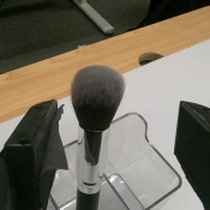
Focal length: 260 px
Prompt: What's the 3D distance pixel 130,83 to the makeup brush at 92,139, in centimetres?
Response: 21.2 centimetres.

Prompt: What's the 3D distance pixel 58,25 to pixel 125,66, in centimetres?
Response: 128.9 centimetres.

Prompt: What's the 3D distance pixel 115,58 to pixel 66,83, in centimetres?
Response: 9.7 centimetres.

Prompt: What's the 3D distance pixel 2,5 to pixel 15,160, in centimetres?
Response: 184.8 centimetres.

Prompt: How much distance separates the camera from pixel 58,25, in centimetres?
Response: 158.4 centimetres.

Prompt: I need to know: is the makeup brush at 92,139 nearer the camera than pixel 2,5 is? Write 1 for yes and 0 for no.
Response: 1

